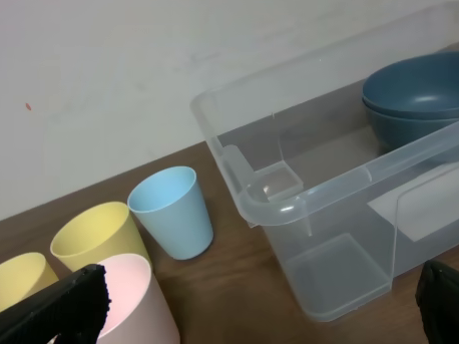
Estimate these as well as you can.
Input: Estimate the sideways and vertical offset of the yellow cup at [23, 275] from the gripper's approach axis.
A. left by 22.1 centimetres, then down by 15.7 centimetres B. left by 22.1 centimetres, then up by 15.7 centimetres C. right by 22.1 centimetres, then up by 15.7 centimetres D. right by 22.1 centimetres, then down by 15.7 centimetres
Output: A
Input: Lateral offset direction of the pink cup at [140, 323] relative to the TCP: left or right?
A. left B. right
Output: A
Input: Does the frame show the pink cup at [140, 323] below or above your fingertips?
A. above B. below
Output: B
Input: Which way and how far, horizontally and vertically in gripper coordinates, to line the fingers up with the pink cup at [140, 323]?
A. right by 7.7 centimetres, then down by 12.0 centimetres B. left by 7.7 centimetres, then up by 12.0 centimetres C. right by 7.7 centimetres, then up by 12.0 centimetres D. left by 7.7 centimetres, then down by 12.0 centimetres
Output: D
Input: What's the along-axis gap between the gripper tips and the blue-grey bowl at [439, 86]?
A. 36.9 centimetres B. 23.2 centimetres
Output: A
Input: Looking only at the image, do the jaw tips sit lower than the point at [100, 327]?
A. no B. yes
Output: A
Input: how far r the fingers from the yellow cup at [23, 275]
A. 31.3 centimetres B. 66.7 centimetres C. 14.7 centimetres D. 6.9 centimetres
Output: A
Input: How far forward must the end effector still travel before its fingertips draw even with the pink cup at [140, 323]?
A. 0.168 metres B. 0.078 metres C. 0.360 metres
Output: B
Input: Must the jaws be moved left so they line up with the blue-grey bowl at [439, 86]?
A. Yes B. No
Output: B
